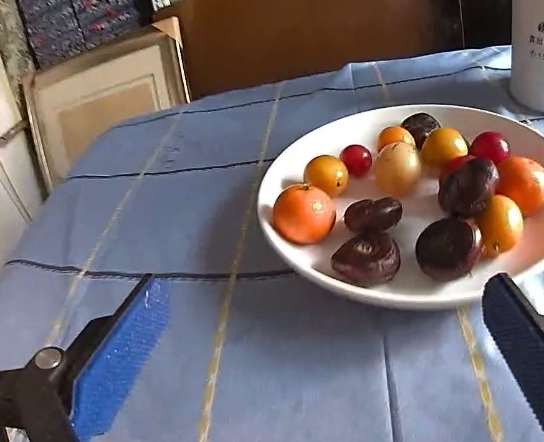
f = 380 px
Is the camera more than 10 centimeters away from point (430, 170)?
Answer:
Yep.
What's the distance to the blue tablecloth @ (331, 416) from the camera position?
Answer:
Approximately 19 centimeters.
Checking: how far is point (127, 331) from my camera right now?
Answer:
Approximately 9 centimeters.
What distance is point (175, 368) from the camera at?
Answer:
Approximately 24 centimeters.
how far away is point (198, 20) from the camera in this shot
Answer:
Approximately 105 centimeters.
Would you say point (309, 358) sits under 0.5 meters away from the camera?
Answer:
Yep.
